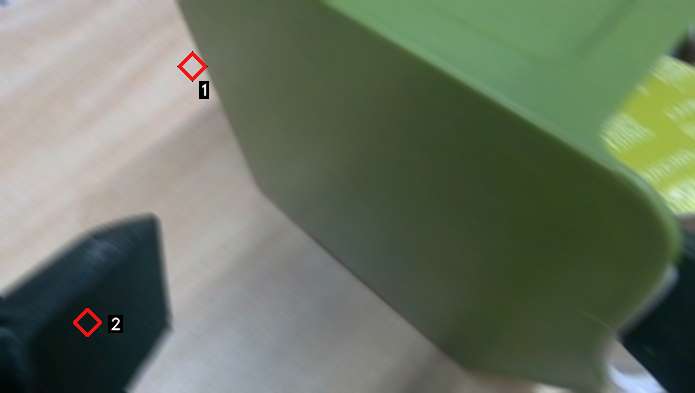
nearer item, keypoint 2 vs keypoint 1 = keypoint 2
